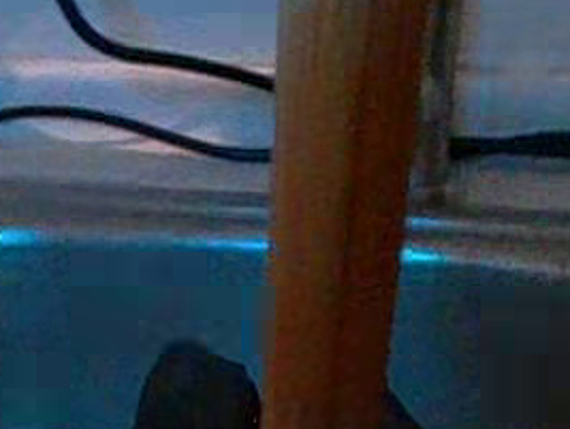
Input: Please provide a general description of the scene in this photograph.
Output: A brownish-orange, upright piece resembling wood dominates the foreground, with dark cables visible on either side of it. Behind it is a pale surface above a dim, bluish area, with bright blue highlights along the boundary between them. A dark, rounded shape is visible at the bottom edge, and the image is blurry overall.
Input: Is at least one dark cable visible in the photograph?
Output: Yes, at least one dark cable is visible.
Input: what depth is the stick located at (x=351, y=195) at
Use a full sentence.
Output: The distance between the lens and the stick located at (x=351, y=195) is 57 millimeters.
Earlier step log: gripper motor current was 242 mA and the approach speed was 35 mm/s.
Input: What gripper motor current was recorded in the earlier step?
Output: The recorded gripper motor current was 242 mA.
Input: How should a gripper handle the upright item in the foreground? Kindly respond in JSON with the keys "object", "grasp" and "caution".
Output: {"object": "upright brownish-orange piece", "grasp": "close the jaws on its two opposite long sides", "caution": "avoid snagging the nearby dark cables"}
Input: what is distance of pixel (x=146, y=43) to the camera
Tell me briefly.
Output: Pixel (x=146, y=43) appears at a camera distance of 386 millimeters.
Input: Measure the straight-line distance from pixel (x=528, y=312) to the stick located at (x=351, y=195). Use a full sentence.
Output: The distance from pixel (x=528, y=312) to the stick located at (x=351, y=195) is 255 millimeters.
